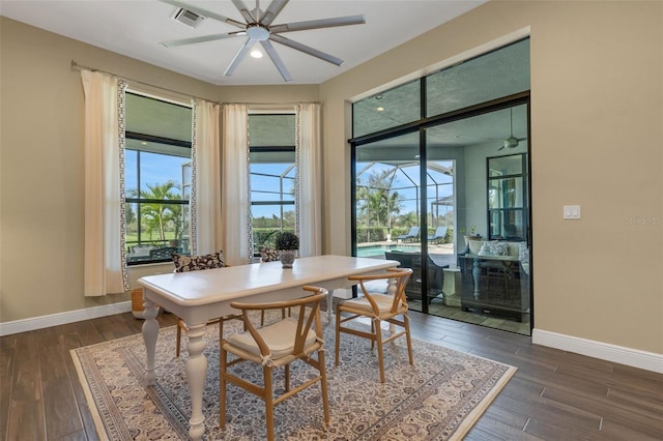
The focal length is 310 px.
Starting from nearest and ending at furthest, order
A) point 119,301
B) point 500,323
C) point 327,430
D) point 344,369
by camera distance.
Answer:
point 327,430 < point 344,369 < point 500,323 < point 119,301

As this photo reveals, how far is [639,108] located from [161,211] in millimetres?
5279

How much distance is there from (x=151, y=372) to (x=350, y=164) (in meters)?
3.59

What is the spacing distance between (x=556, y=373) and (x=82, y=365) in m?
3.65

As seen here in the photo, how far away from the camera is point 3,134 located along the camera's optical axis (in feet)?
10.6

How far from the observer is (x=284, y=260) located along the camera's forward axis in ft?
8.54

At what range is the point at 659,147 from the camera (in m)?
2.26

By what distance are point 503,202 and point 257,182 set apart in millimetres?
3531

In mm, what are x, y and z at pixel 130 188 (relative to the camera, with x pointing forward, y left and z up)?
(4211, 2726, 427)

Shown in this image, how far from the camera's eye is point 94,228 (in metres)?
3.67

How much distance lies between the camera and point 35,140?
339 cm

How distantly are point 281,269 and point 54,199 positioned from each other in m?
2.94

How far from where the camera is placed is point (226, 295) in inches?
66.6

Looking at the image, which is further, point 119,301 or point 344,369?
point 119,301

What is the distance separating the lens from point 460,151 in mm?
3615

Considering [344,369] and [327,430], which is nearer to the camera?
[327,430]

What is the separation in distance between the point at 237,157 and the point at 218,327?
8.28 feet

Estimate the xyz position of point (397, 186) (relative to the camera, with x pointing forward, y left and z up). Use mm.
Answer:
(4277, -904, 463)

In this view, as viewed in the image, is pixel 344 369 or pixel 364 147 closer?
pixel 344 369

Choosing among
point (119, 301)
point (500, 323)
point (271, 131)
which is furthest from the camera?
point (271, 131)

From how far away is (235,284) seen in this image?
6.39 ft

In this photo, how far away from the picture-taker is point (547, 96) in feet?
9.06

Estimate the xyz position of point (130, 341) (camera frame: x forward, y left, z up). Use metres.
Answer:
(3.02, 1.96, -1.17)
